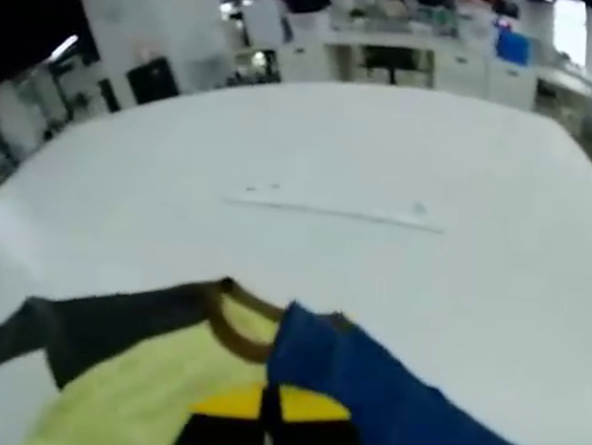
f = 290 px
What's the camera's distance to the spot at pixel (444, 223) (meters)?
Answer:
about 0.332 m
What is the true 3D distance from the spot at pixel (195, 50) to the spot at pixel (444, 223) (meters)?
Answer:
about 2.769 m
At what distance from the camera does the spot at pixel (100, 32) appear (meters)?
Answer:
about 1.969 m
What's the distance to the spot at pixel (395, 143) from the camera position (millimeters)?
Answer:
about 496 mm
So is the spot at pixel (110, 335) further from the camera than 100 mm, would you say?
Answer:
yes
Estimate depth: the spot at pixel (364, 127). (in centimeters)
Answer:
about 56.0 cm
